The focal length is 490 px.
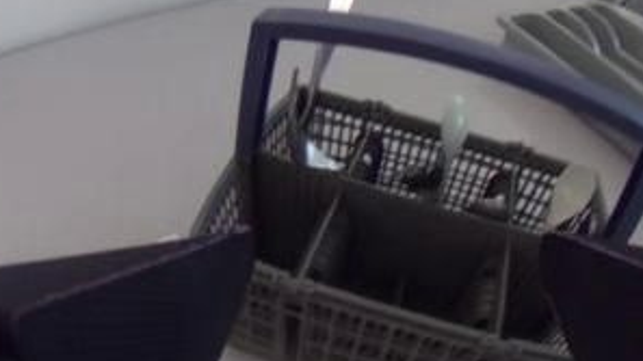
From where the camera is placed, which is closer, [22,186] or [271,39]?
[271,39]

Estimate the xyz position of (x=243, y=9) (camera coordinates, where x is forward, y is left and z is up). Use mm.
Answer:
(654, 114, 235)

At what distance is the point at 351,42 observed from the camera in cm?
20.9

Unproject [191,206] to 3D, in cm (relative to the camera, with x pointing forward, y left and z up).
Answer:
(40.6, 11.0, -2.3)

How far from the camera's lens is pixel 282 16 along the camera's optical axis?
0.713 ft

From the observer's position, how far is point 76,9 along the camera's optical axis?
57.2 centimetres

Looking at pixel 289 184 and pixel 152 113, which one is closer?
pixel 289 184

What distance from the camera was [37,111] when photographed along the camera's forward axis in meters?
0.47

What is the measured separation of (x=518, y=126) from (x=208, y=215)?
1.292 feet

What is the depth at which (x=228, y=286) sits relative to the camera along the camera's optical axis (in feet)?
0.33

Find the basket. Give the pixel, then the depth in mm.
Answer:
(418, 316), 219 mm

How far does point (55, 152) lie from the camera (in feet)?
1.41

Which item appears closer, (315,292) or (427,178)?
(315,292)

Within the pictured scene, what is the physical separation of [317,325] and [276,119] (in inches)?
5.30

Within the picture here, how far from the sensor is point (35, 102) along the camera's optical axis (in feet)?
1.56

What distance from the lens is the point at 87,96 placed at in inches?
19.33

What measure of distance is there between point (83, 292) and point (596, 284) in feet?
0.27
